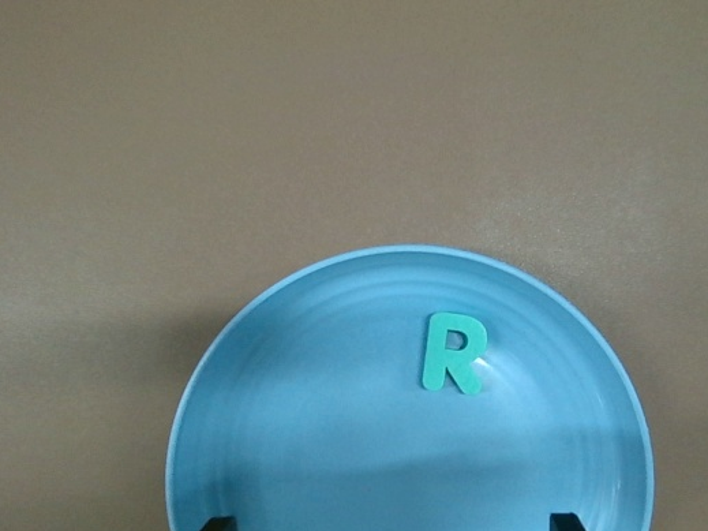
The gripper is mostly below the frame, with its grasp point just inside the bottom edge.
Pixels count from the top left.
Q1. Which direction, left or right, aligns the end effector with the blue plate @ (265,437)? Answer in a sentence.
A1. With the gripper as reference, the blue plate @ (265,437) sits to the left.

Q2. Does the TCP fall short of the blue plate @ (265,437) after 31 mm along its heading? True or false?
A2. true

